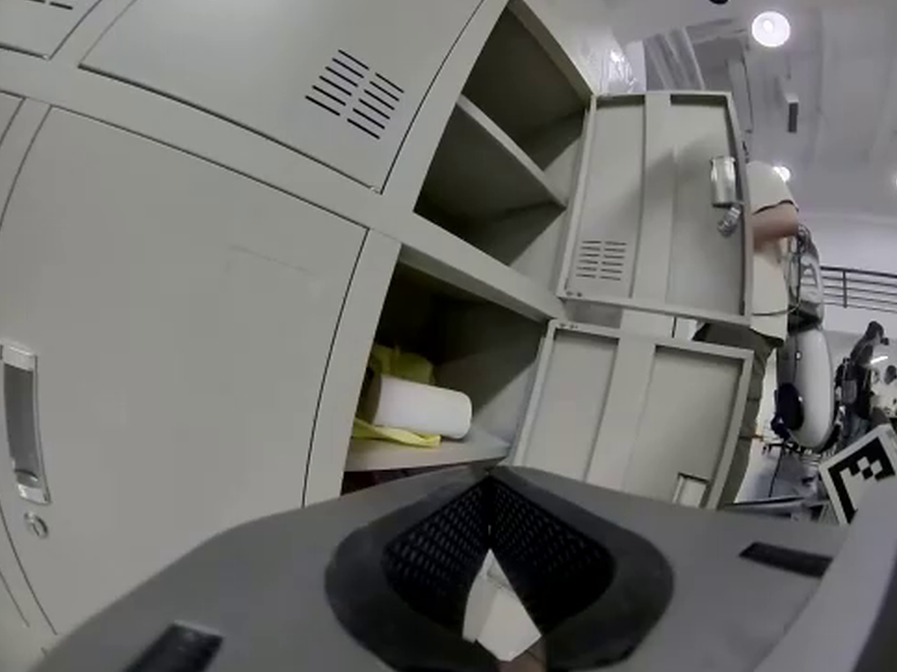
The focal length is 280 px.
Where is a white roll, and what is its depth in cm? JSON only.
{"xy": [398, 403], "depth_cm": 32.4}
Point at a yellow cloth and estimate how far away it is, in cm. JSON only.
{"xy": [389, 361], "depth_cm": 45.9}
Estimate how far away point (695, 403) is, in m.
0.278
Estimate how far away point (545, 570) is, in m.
0.071
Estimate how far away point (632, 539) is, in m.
0.056
